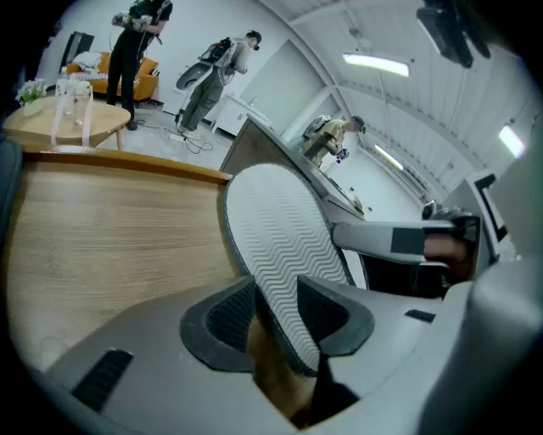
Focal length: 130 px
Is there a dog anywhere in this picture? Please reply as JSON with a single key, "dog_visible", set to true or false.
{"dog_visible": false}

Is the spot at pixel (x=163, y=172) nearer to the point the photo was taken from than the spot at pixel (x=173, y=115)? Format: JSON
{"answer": true}

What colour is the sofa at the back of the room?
The sofa is orange.

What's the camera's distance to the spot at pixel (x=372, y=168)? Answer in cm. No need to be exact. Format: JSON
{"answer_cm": 380}

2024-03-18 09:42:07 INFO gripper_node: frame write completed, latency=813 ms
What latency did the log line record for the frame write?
813 ms

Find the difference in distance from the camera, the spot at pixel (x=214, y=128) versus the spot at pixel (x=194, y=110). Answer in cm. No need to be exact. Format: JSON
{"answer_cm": 76}

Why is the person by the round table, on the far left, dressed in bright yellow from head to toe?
They're actually dressed in black.

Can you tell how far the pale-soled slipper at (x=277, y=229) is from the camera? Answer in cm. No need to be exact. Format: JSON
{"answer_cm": 13}

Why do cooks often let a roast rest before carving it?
Resting lets the juices settle back through the meat, so less runs out when it's cut.

